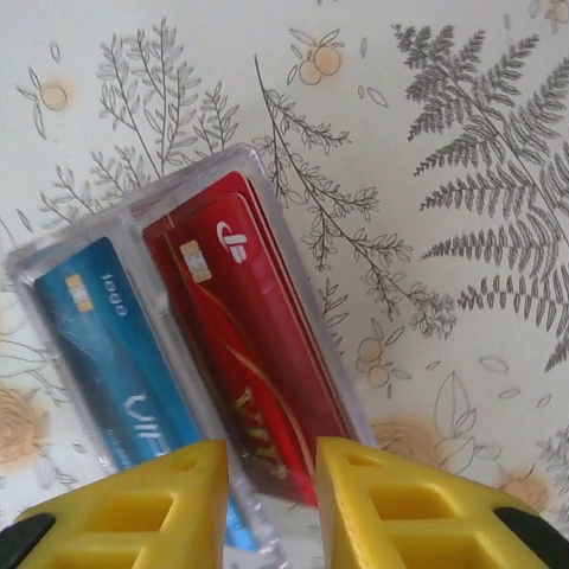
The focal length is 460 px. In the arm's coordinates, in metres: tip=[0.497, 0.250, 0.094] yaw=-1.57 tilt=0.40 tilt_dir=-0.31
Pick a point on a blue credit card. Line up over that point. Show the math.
Blue credit card: at (149, 417)
Spot straight below the gripper: (256, 410)
Gap right in the picture ~ -0.029 m
Gap up in the picture ~ -0.002 m
Picture right, in the arm's axes = (cos(yaw), sin(yaw)) = (cos(-1.57), sin(-1.57)) = (0.001, -1.000)
Picture up, in the arm's axes = (-sin(yaw), cos(yaw)) = (1.000, 0.001)
Move = gap right * picture right + gap up * picture up = -0.029 * (0.001, -1.000) + (-0.002) * (1.000, 0.001) = (-0.002, 0.029) m
New position = tip + move = (0.497, 0.250) + (-0.002, 0.029) = (0.495, 0.279) m
Length of the move = sqrt((-0.002)**2 + 0.029**2) = 0.029 m
Lined up before the move (within 0.02 m)? 0.029 >= 0.02, so no
